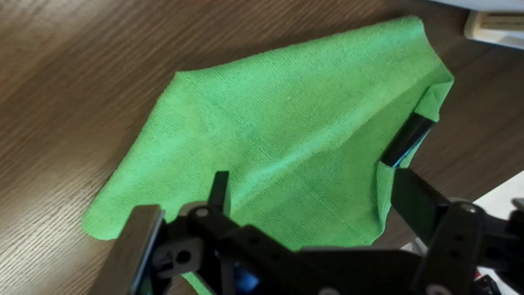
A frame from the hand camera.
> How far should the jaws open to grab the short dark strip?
That'd be about 19 millimeters.
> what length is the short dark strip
Approximately 52 millimeters.
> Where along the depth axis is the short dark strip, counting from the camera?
Estimated at 264 millimeters.
